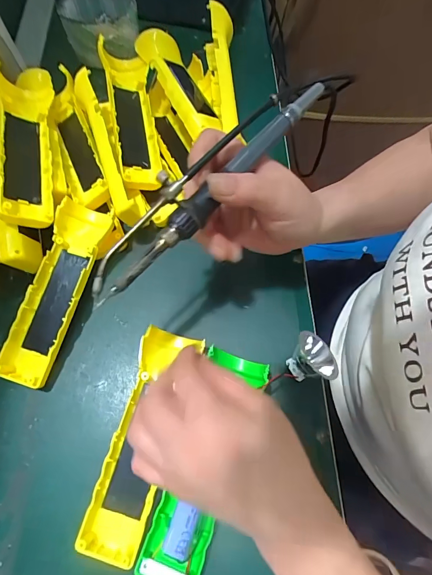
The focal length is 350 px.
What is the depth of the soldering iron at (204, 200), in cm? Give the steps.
Edges: (308, 89), (123, 290)
Real size across the line of sight ~ 17.7 cm
Apparent size = sqrt((308 - 123)**2 + (290 - 89)**2) = 273 px
Depth = focal length * real size / apparent size = 350 * 17.7 / 273 = 22.7 cm
